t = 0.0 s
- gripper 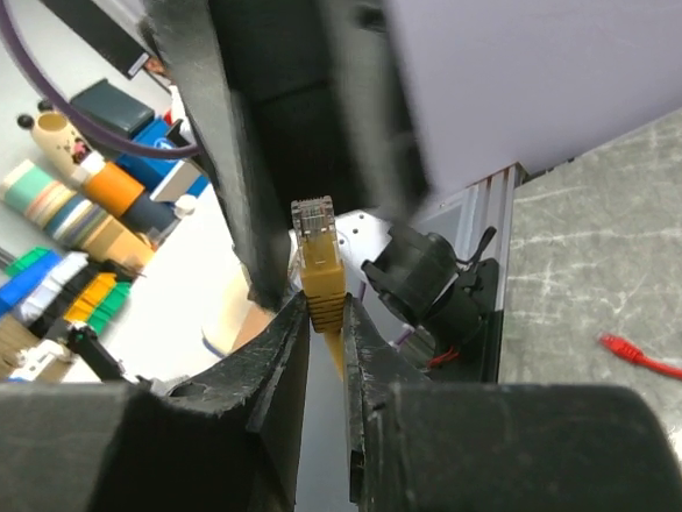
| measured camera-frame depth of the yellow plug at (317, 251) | 141 millimeters |
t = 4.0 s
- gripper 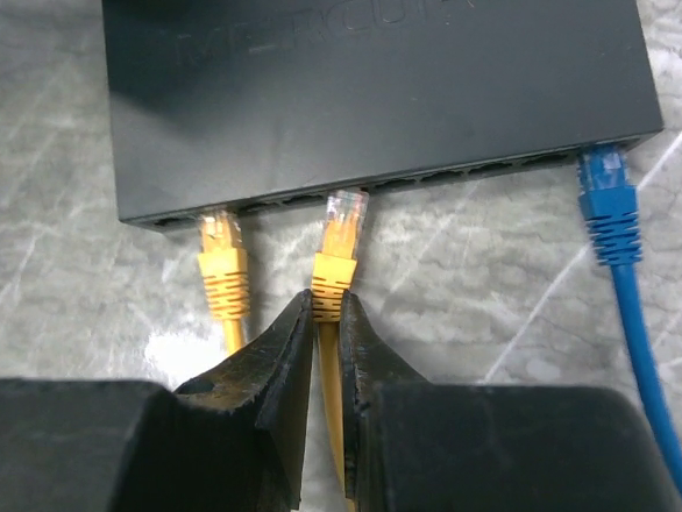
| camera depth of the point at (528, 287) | 146 millimeters |
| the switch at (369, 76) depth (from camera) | 132 millimeters |
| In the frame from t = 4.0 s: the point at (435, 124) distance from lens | 129 millimeters |
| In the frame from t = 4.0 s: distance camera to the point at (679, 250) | 141 millimeters |
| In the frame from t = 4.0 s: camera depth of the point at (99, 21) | 175 millimeters |
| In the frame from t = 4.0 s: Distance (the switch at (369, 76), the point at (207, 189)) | 58 millimeters |
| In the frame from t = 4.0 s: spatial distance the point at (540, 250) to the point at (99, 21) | 184 millimeters |
